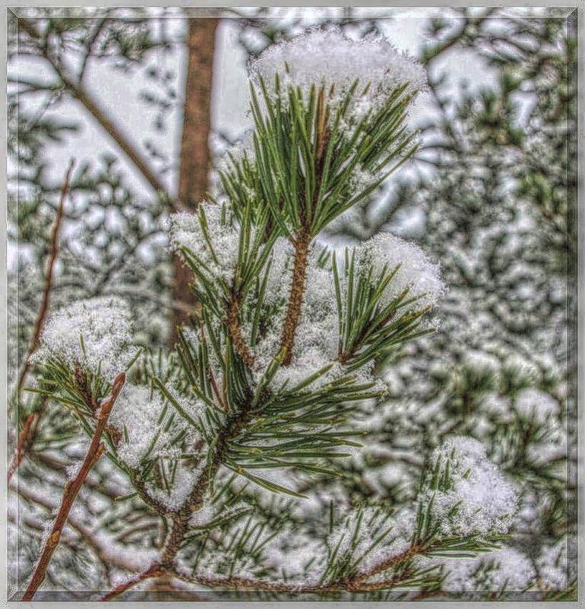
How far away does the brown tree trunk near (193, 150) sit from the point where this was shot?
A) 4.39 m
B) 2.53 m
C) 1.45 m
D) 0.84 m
B
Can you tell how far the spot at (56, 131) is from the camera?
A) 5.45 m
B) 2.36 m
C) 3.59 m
B
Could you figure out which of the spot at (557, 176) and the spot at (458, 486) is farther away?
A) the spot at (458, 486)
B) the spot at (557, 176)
B
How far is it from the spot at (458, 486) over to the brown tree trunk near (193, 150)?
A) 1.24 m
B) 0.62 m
A
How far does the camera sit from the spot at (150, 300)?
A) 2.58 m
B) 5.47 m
A
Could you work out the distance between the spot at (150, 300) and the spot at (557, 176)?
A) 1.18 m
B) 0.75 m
A
